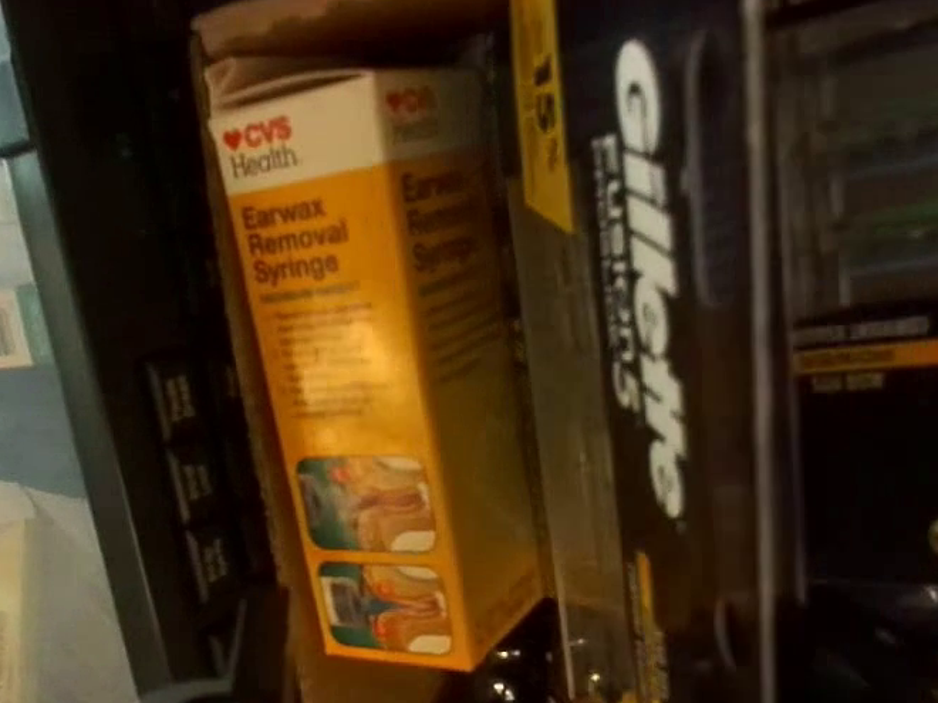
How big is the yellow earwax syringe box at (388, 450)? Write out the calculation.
Physical size ≈ 13.1 cm
Edges: (340, 69), (415, 664)
Apparent size = √((415 − 340)² + (664 − 69)²) = 600 px
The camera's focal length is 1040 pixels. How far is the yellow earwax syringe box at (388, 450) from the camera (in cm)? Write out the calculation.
Distance from the camera = focal length × physical size ÷ apparent size = 1040 × 13.1 ÷ 600 = 22.7 cm
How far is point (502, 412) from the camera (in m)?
0.235
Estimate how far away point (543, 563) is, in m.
0.253
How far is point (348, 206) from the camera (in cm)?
21.2
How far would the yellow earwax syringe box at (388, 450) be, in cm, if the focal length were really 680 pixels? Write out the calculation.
Distance from the camera = focal length × physical size ÷ apparent size = 680 × 13.1 ÷ 600 = 14.8 cm
